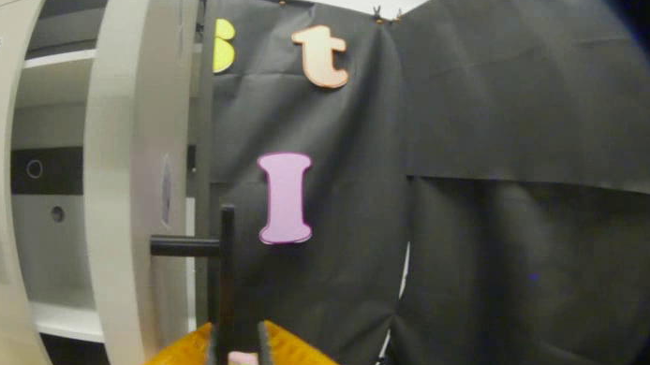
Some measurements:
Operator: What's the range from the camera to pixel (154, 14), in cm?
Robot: about 9 centimeters
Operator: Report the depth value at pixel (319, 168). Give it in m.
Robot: about 1.01 meters
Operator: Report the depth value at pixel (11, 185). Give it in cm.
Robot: about 40 centimeters
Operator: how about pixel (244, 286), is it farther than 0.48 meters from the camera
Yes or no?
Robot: yes
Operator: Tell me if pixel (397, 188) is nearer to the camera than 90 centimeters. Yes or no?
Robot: no
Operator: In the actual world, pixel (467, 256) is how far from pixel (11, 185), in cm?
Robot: about 128 centimeters
